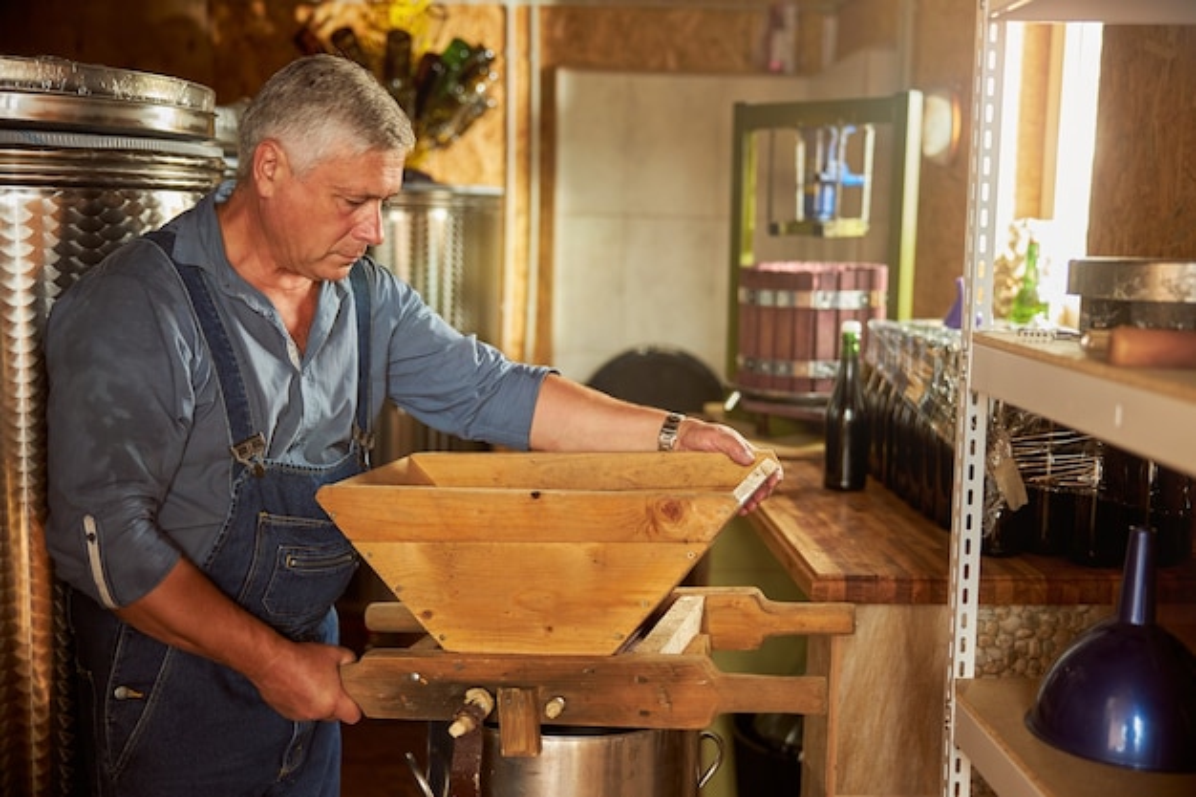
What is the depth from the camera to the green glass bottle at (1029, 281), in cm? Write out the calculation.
Edges: (1037, 241), (1016, 323)
Physical size parallel to the image plane ≈ 18.1 cm
Size in pixels = √((1037 - 1016)² + (323 - 241)²) = 85 px
Focal length ≈ 1370 px
Distance from the camera = focal length × physical size / size in pixels = 1370 × 18.1 / 85 = 291.7 cm
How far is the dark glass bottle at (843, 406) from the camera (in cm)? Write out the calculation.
Edges: (846, 320), (845, 492)
Physical size parallel to the image plane ≈ 38.4 cm
Size in pixels = √((846 - 845)² + (492 - 320)²) = 172 px
Distance from the camera = focal length × physical size / size in pixels = 1370 × 38.4 / 172 = 305.9 cm
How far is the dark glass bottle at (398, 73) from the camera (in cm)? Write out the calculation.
Edges: (404, 30), (408, 117)
Physical size parallel to the image plane ≈ 34.7 cm
Size in pixels = √((408 - 404)² + (117 - 30)²) = 87 px
Distance from the camera = focal length × physical size / size in pixels = 1370 × 34.7 / 87 = 546.4 cm
